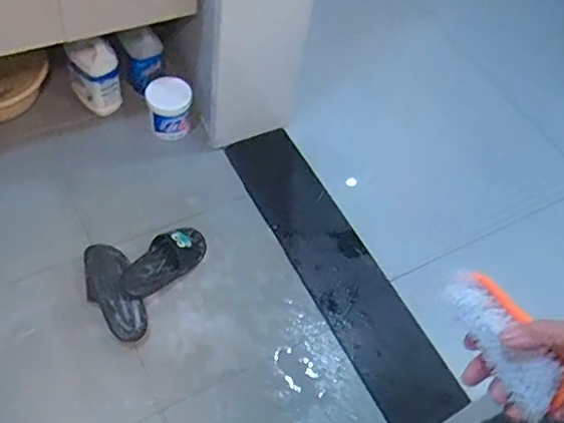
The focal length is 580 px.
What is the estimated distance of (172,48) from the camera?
137.6 cm

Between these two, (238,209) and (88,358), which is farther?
(238,209)

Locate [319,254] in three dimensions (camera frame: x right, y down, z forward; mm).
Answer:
(88, 100, 1347)

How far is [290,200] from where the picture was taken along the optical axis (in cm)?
142.2

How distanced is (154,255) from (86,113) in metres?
0.47

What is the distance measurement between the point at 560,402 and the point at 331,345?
0.82 metres

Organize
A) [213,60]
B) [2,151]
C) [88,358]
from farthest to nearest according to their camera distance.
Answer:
1. [2,151]
2. [213,60]
3. [88,358]

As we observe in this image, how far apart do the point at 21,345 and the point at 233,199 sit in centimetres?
56.7

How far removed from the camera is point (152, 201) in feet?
4.55

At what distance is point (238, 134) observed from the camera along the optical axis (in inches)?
57.83

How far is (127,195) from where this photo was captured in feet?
4.60

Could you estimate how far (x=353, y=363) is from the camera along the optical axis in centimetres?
123.1

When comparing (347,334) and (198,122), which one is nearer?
(347,334)

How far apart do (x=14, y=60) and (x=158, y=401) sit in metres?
0.88

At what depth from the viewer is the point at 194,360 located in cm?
115.6

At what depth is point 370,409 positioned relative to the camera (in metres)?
1.19

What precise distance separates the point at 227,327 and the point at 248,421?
199 mm

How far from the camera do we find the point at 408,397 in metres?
1.20

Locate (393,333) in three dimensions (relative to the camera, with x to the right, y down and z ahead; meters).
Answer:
(0.248, 0.270, 1.275)

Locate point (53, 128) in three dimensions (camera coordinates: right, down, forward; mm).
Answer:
(-590, -214, 1489)

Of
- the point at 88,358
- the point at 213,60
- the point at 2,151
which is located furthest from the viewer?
the point at 2,151

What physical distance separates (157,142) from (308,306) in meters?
0.59
